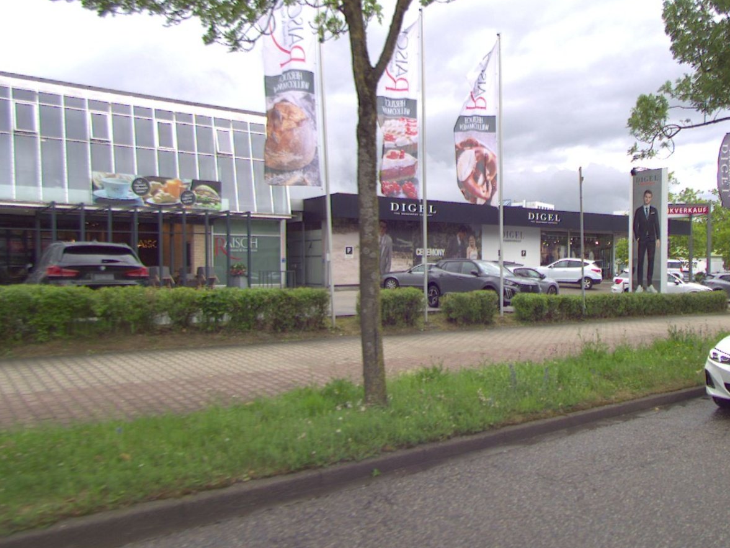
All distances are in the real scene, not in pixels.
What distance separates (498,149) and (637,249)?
9905mm

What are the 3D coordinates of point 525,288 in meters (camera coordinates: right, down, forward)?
(4.61, 0.41, 17.24)

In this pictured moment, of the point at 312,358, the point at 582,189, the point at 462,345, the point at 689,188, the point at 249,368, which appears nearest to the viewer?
the point at 249,368

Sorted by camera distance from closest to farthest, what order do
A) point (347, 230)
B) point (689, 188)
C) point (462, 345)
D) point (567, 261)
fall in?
point (462, 345)
point (347, 230)
point (567, 261)
point (689, 188)

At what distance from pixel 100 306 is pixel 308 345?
335cm

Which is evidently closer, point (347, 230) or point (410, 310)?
point (410, 310)

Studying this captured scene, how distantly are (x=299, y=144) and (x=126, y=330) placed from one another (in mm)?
4635

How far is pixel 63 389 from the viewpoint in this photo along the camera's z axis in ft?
24.0

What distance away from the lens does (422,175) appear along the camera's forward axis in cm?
1419

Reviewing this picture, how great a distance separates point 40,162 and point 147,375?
65.0 ft

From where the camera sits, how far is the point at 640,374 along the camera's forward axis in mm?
7852

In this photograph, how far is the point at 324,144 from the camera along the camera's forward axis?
12842 millimetres

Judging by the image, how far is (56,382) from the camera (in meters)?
7.73

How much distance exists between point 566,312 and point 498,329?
12.1 ft

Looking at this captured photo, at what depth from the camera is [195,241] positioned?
1122 inches

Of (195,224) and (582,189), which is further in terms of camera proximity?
(195,224)

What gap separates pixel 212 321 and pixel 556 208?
2896 centimetres

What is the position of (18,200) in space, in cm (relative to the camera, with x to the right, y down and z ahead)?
(-1250, -257, 2414)

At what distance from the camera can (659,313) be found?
19473 millimetres

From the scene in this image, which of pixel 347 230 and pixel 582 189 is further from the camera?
pixel 347 230

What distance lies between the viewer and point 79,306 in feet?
34.2

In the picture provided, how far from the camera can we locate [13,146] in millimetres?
28384

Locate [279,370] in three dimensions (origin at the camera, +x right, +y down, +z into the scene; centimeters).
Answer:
(-115, 127, 863)
